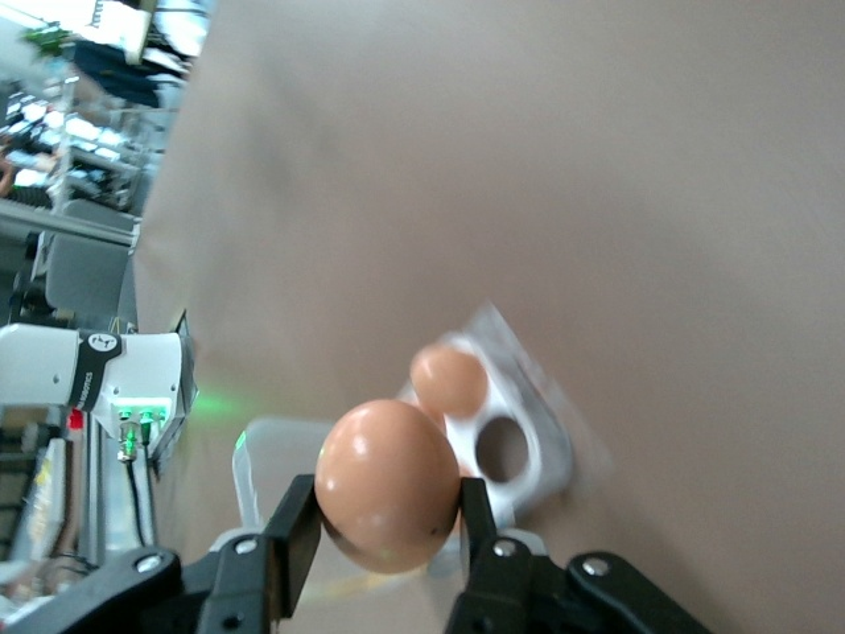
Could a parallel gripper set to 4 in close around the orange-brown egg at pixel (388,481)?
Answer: Yes.
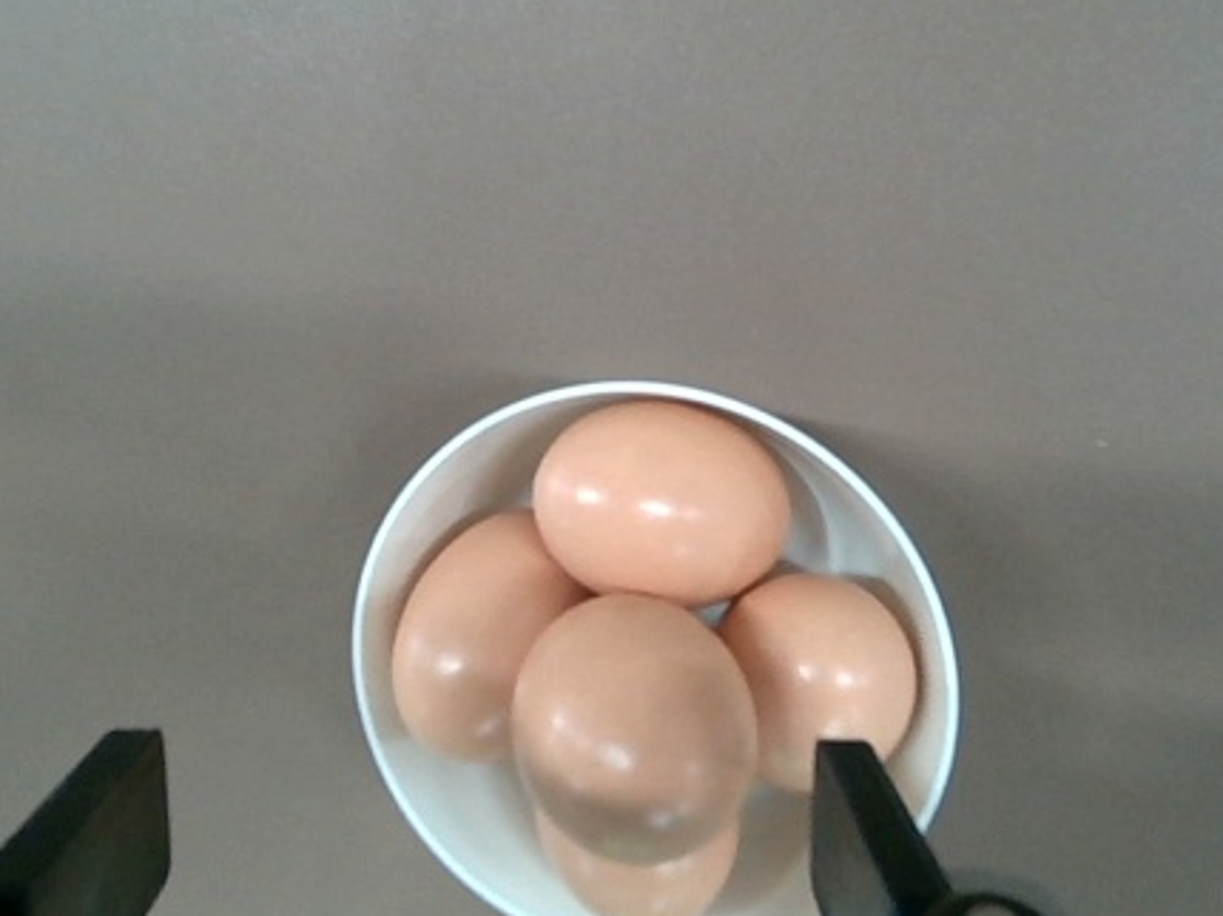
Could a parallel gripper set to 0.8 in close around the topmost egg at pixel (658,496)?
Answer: No.
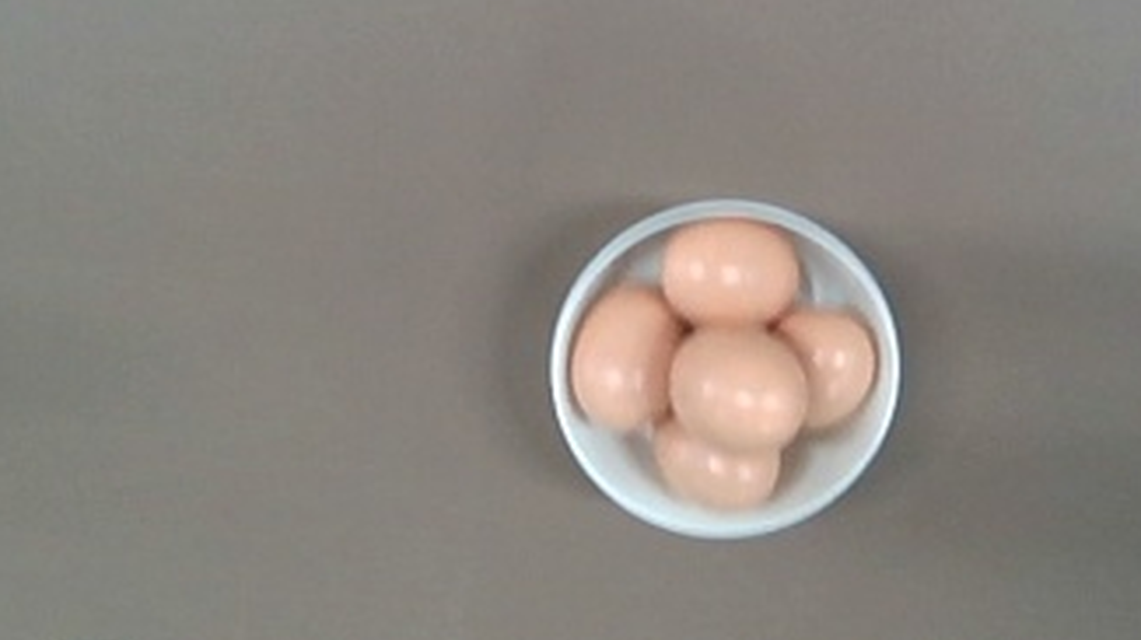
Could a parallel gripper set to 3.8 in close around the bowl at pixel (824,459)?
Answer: No.
